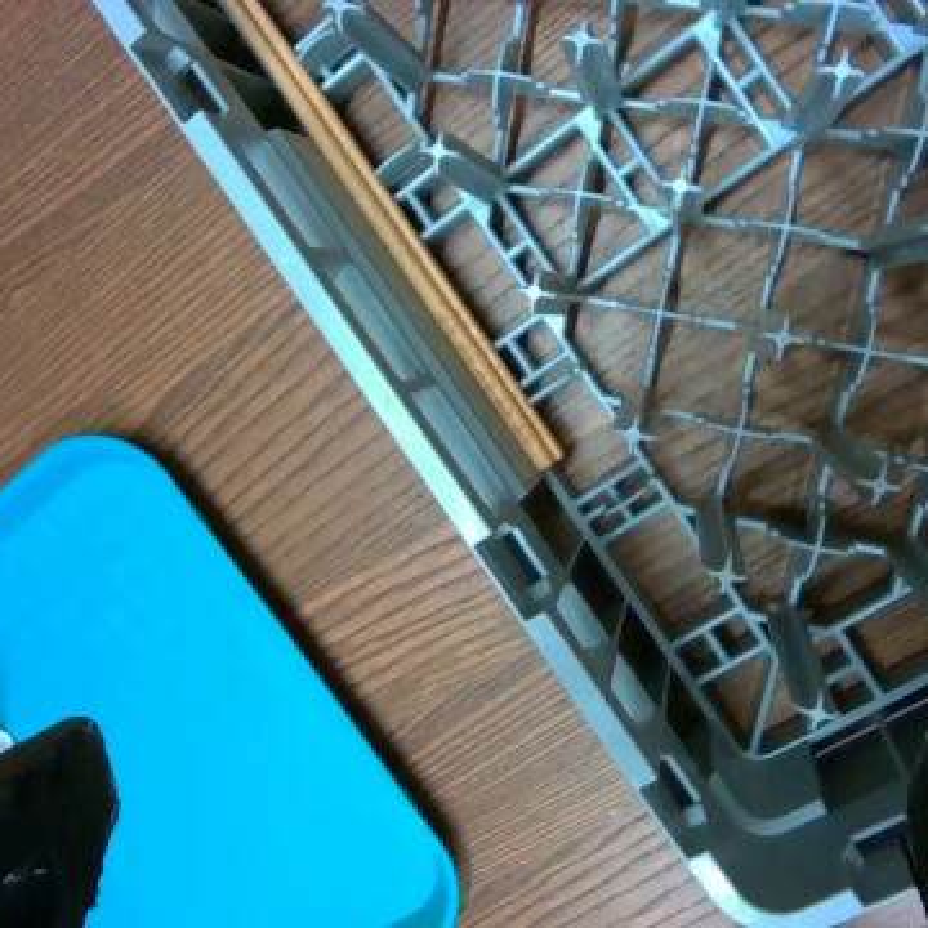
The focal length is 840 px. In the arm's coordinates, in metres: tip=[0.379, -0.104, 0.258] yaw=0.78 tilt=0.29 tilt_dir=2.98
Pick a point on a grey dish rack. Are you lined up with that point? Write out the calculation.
Grey dish rack: at (769, 782)
Going straight down, the gripper lands at: (619, 427)
Gap right in the picture ≈ 0.065 m
Gap up in the picture ≈ -0.135 m
Picture right, in the arm's axes = (cos(yaw), sin(yaw)) = (cos(0.78), sin(0.78)) = (0.711, 0.703)
Picture up, in the arm's axes = (-sin(yaw), cos(yaw)) = (-0.703, 0.711)
Move = gap right * picture right + gap up * picture up = 0.065 * (0.711, 0.703) + (-0.135) * (-0.703, 0.711) = (0.141, -0.050) m
Goal = tip + move = (0.379, -0.104) + (0.141, -0.050) = (0.520, -0.154) m
Distance to move = sqrt(0.141^2 + (-0.050)^2) = 0.150 m
Lined up (within 0.02 m)? 0.150 >= 0.02, so no
